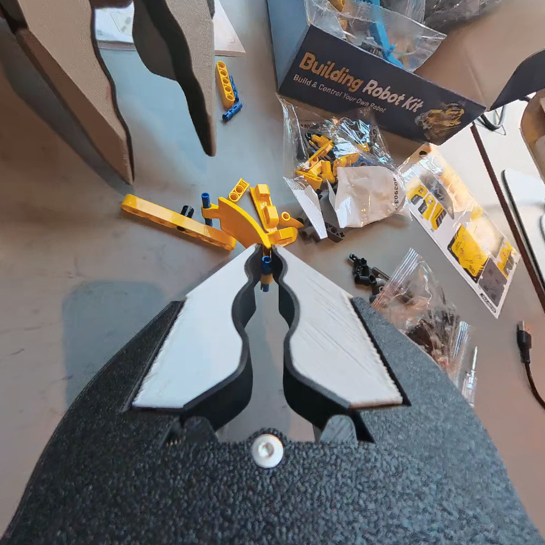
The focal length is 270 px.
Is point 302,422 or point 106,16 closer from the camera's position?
point 302,422

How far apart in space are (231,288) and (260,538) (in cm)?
7.1

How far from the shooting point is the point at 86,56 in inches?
4.37

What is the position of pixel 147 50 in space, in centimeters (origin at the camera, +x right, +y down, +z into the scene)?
(-7.4, -13.2, 16.3)

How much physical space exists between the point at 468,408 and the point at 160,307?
0.475 feet

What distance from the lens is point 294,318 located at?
0.304 ft

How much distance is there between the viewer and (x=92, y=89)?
116 mm

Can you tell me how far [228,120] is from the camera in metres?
0.221

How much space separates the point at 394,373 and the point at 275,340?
11.5 centimetres

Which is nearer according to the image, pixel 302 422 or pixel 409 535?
pixel 409 535

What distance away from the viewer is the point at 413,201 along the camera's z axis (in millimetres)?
297

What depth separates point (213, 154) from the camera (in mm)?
174

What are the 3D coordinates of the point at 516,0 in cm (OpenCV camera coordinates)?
(27.4, -30.5, 31.5)

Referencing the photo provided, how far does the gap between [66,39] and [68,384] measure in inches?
5.74

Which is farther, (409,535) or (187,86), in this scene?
(187,86)

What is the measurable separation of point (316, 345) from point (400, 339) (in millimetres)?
25

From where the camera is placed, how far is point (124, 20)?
20.5 centimetres

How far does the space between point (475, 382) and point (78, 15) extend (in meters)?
0.352

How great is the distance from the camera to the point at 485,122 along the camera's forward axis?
1.452 ft

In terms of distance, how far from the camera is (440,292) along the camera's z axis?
0.242 m

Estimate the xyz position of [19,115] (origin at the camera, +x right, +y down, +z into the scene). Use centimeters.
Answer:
(-14.5, -9.0, 15.6)

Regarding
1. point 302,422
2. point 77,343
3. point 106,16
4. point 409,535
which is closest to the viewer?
point 409,535

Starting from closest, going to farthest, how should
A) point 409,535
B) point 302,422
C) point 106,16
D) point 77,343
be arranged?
point 409,535 → point 77,343 → point 302,422 → point 106,16
